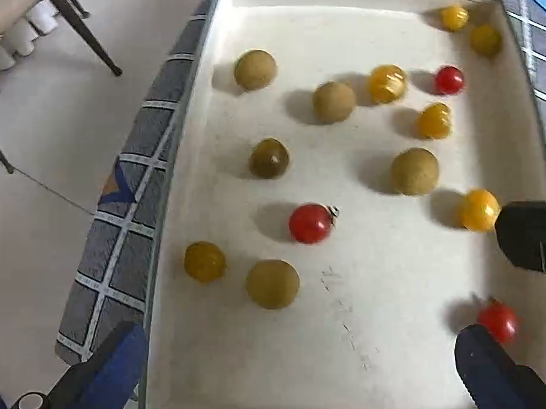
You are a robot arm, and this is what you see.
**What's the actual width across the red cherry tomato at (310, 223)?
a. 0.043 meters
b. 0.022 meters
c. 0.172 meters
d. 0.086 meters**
b. 0.022 meters

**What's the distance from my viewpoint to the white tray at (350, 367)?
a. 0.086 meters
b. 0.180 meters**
b. 0.180 meters

